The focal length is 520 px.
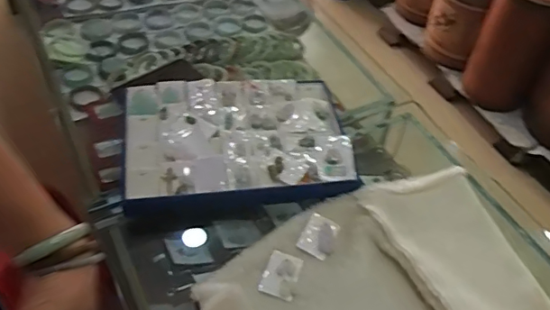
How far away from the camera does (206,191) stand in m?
0.752

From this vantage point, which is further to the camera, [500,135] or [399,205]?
[500,135]

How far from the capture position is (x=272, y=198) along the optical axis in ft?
2.600

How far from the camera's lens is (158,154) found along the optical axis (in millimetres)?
793

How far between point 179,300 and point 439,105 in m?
1.905

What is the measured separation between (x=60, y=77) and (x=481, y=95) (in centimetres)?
169.1

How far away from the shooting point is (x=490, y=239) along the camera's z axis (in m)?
0.748

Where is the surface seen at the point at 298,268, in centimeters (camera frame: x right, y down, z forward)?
(3.2, 15.4, 70.7)

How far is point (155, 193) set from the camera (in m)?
0.741

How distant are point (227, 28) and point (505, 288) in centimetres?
86.7

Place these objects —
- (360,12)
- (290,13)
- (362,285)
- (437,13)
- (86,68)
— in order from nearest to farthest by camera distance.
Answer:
(362,285)
(86,68)
(290,13)
(437,13)
(360,12)

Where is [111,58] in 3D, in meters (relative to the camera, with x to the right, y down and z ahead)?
(-0.346, -0.205, 1.104)

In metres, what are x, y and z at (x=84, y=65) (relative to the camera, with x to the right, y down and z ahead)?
(-0.399, -0.188, 1.093)

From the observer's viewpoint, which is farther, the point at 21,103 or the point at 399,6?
the point at 399,6

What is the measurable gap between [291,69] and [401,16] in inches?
63.25

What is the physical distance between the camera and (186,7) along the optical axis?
1.297 meters

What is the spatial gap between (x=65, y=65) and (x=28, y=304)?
744 mm

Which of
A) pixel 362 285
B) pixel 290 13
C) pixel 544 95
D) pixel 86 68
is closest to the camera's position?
pixel 362 285

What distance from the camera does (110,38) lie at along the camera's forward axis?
1.178m

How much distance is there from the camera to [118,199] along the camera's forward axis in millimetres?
777

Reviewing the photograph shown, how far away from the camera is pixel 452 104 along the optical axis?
7.794ft

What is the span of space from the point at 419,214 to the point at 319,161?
0.169 meters

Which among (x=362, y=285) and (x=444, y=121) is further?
(x=444, y=121)
